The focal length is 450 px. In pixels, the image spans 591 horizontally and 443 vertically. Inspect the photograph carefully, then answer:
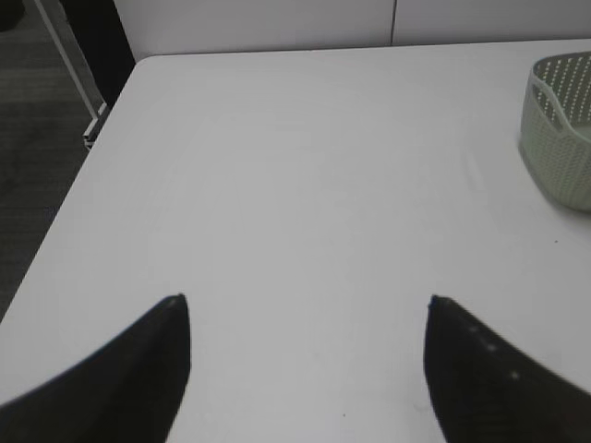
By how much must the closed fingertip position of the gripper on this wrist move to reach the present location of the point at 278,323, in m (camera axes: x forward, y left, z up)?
(0.264, 0.019, -0.065)

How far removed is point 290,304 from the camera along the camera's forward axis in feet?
1.298

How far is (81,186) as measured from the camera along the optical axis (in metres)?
0.510

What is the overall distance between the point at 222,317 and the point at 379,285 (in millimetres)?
140

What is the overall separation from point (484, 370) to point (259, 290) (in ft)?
1.091

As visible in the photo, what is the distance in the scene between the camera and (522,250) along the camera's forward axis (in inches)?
16.61

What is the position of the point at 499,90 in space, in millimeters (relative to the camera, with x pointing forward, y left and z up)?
(594, -261, 153)

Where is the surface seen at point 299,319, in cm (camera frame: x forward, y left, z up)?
(38.5, -0.1, -9.4)

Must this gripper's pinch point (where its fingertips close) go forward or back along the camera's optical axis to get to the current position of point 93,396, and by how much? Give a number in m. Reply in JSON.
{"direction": "back", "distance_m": 0.046}

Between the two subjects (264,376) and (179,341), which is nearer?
(179,341)

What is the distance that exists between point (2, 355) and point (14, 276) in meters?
1.021

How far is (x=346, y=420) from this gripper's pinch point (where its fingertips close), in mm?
243

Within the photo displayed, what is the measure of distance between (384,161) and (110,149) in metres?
0.329

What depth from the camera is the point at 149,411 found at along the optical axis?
9.4 cm

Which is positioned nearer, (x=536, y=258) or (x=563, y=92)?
(x=536, y=258)

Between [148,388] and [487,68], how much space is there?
0.653 meters

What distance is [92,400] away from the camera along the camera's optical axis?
0.238 ft

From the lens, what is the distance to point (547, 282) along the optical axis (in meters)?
0.398

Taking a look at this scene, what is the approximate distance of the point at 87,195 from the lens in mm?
500

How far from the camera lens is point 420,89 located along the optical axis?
60.7cm

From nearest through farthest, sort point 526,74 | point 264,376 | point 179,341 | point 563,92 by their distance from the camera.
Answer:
point 179,341
point 264,376
point 563,92
point 526,74

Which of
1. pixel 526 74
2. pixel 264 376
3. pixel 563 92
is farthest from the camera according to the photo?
pixel 526 74

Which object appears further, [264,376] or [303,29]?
[303,29]

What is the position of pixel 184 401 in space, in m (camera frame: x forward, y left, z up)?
(0.345, 0.086, -0.145)

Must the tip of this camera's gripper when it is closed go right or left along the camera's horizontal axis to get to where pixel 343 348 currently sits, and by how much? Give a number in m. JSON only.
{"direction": "right", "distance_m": 0.034}

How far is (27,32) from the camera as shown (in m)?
2.248

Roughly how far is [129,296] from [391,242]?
0.247 meters
